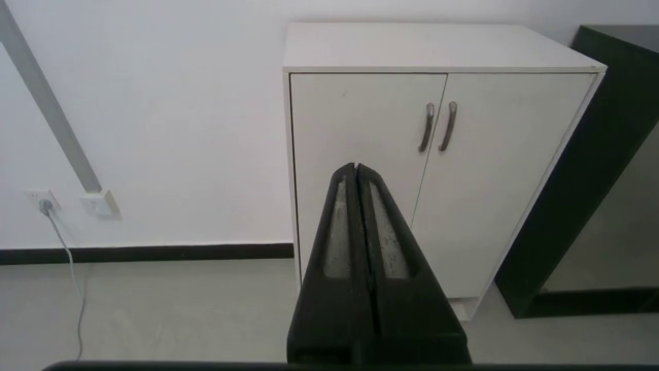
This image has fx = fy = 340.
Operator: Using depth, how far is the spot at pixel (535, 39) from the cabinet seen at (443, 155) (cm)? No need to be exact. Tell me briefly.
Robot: 32 cm
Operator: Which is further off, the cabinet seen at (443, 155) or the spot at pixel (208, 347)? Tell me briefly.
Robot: The spot at pixel (208, 347), I'd say.
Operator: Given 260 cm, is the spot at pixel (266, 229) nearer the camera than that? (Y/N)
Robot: Y.
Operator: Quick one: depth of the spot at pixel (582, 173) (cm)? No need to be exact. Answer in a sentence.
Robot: The depth is 79 cm.
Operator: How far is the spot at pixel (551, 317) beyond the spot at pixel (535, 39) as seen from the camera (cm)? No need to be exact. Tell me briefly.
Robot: About 41 cm.
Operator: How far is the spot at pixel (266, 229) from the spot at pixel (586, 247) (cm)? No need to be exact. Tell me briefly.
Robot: Roughly 92 cm in a straight line.
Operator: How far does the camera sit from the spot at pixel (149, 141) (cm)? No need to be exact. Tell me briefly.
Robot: Looks like 91 cm.
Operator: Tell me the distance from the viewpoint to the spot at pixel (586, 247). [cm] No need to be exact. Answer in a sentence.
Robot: That's 86 cm.
